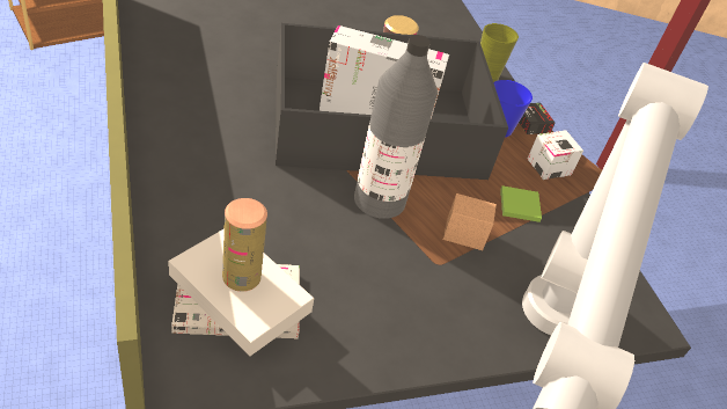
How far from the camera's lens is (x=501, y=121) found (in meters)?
1.244

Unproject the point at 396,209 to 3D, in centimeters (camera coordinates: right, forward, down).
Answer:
(5.4, 119.4, 0.7)

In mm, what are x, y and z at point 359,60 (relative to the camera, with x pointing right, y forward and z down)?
(-7, 1268, -249)

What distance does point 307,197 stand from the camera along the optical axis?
1206mm

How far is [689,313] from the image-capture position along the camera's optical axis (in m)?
2.309

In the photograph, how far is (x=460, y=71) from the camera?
1.448m

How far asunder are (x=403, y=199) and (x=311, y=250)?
0.578ft

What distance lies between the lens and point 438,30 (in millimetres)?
1648

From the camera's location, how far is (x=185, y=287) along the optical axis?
3.293 feet

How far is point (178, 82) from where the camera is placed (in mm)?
1367

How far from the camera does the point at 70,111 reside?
250.6 cm

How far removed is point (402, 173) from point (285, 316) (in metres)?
0.305

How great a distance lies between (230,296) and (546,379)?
427mm

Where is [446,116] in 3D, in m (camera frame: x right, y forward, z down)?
(0.160, 1.420, -0.170)

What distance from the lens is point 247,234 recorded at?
90.2 cm
